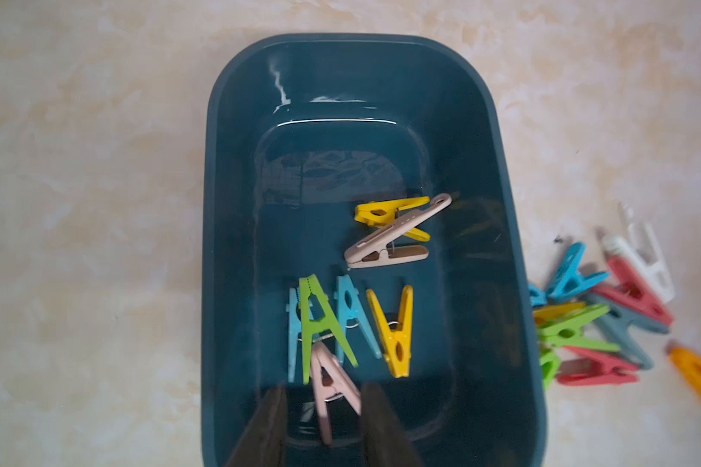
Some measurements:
How would you describe where the dark teal storage box @ (346, 120) is, relative to the fingers, on all three gripper axes? (in cm) Tell me briefly.
The fingertips need to go 2.2 cm right, 6.7 cm up and 17.4 cm forward.

Give the lateral move that would center the gripper on the yellow clothespin @ (394, 338). (in cm) Tell me briefly.
Best guess: 5.0 cm right.

Is the gap between the fingertips and the green clothespin @ (560, 332) smaller than 40 cm?
Yes

